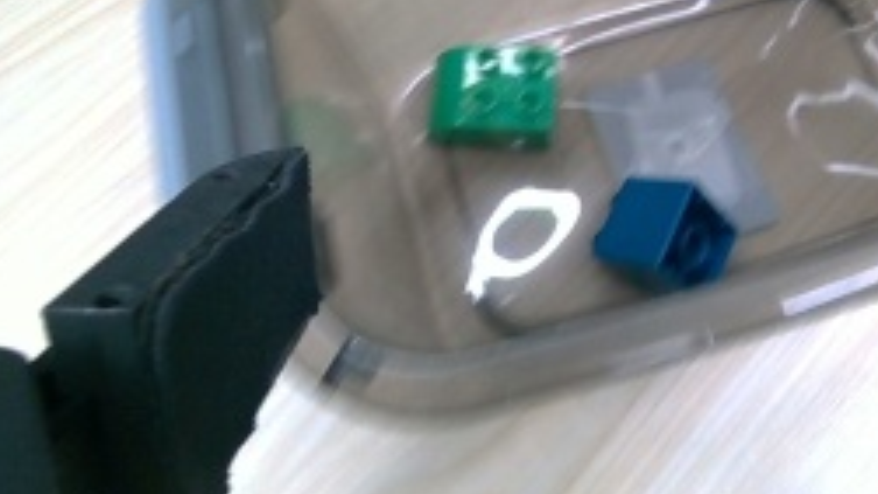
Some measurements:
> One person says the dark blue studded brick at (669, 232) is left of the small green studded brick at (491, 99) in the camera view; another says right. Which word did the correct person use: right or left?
Right.
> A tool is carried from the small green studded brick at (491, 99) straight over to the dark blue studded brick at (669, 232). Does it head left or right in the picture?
Right.
